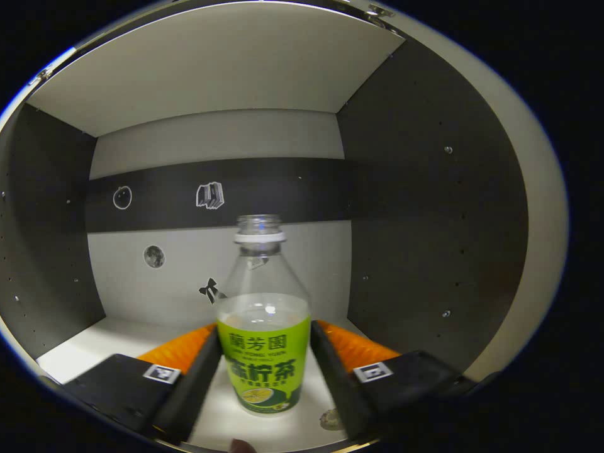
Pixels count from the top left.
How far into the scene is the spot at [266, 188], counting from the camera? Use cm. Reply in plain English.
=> Roughly 29.9 centimetres from the viewpoint.
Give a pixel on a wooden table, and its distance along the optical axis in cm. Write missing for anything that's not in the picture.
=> missing
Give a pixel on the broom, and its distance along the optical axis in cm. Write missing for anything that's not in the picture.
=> missing
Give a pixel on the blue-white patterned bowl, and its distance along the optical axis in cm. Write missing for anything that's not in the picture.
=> missing
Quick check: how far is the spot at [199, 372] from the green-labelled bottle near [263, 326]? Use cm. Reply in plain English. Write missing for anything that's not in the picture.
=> Close to 4.7 centimetres.
